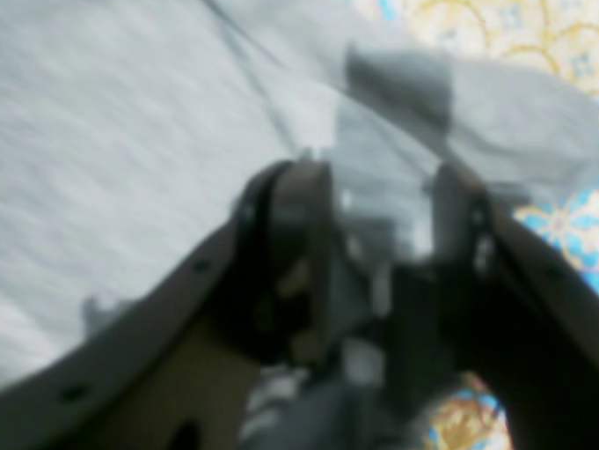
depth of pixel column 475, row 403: 21.5 cm
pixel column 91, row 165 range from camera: 16.2 cm
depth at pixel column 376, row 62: 16.6 cm
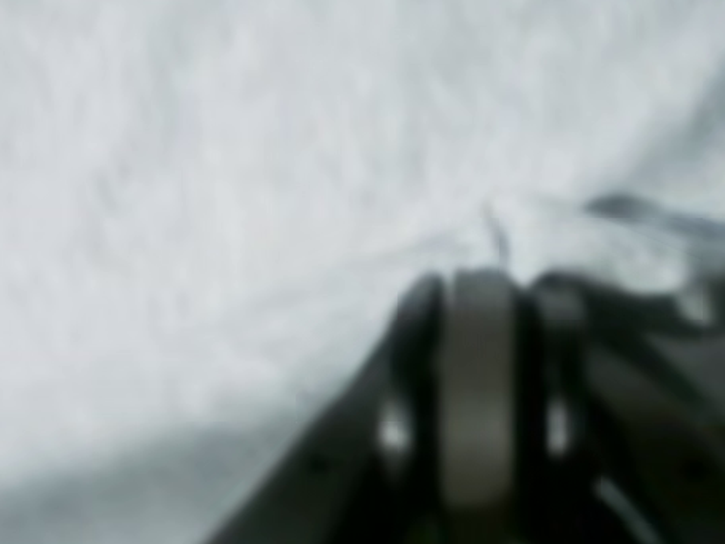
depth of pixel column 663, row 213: 18.0 cm
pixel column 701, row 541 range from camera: 6.8 cm
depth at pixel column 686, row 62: 18.5 cm
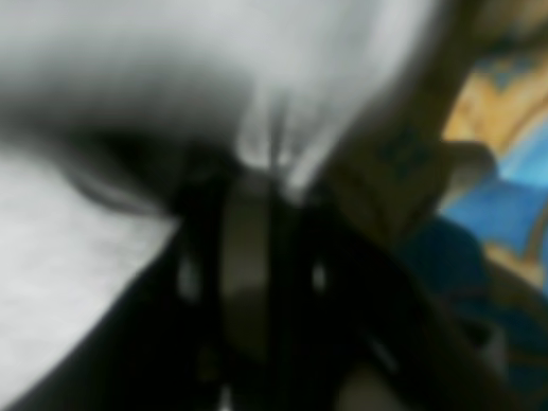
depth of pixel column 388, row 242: 13.0 cm
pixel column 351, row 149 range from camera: 12.2 cm
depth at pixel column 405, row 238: 13.1 cm
